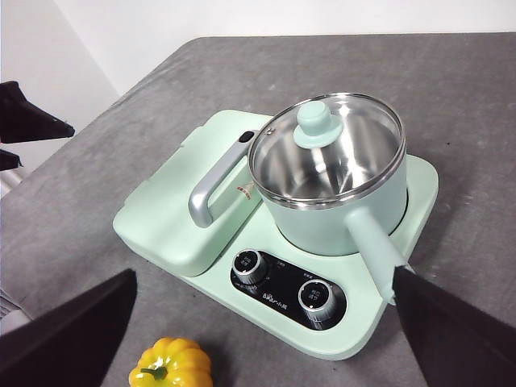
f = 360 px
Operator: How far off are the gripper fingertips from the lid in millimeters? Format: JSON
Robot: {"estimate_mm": 243}
